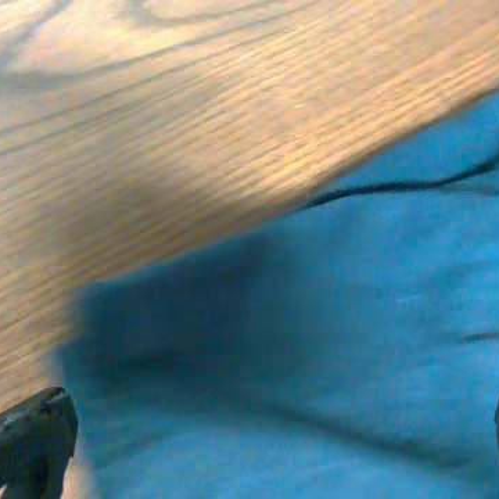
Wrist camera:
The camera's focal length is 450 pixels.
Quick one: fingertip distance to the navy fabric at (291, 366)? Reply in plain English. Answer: The navy fabric at (291, 366) lies roughly 12.3 centimetres from the fingertips.
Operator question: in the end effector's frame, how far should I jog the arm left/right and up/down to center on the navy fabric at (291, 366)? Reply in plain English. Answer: Aligning the claw with the navy fabric at (291, 366) in the gripper's own frame takes 0.2 centimetres right and 7.3 centimetres down.
